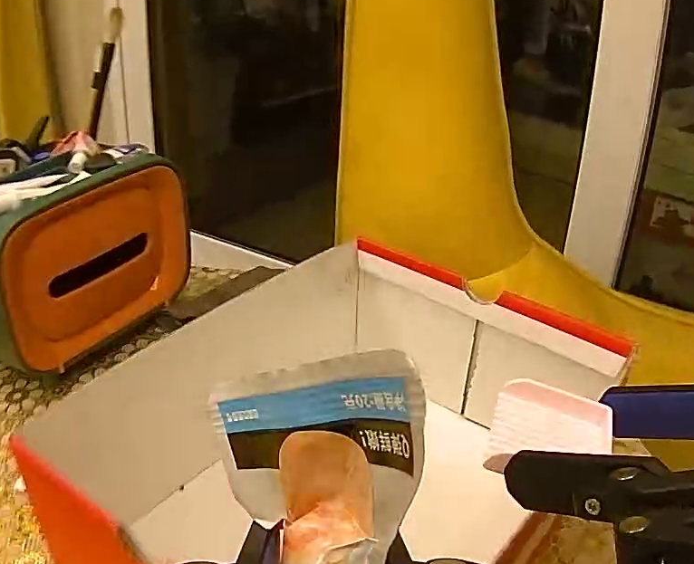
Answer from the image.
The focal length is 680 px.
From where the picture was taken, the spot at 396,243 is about 24.2 inches away.
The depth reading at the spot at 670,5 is 34.8 inches.
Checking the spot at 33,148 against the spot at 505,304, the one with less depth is the spot at 505,304.
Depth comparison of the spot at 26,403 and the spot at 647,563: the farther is the spot at 26,403.
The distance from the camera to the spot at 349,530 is 4.5 inches.
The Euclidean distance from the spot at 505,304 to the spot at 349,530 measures 12.5 inches.
